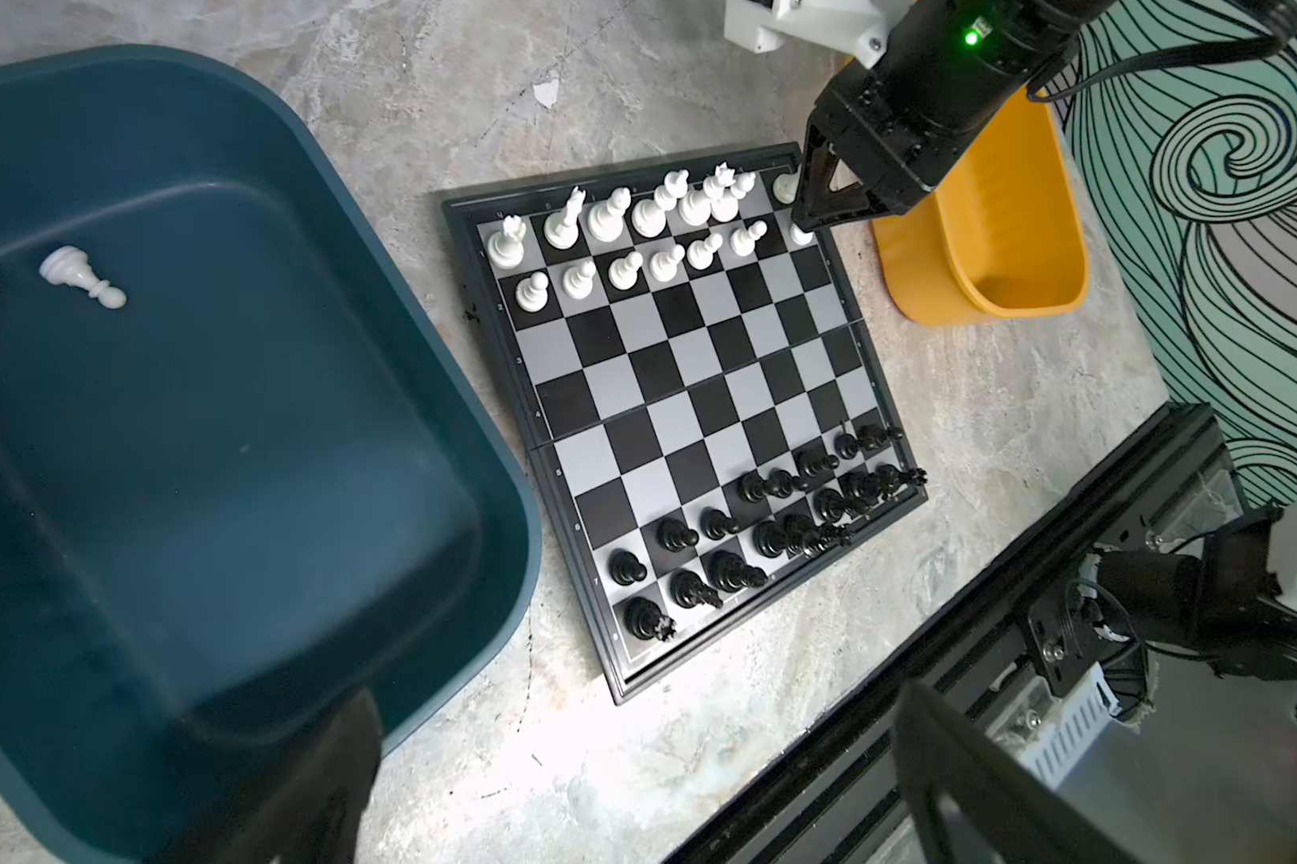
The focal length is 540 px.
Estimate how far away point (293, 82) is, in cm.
27.0
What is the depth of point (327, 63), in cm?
27.8
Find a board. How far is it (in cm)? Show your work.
Location: (675, 384)
Edges: (609, 172), (773, 600)
Apparent size = sqrt((773 - 609)^2 + (600 - 172)^2) = 458 px
Actual size: about 24.8 cm
Depth = focal length * actual size / apparent size = 540 * 24.8 / 458 = 29.2 cm
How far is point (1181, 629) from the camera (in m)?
0.37
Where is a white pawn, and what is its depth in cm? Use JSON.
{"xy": [65, 269], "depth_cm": 21.7}
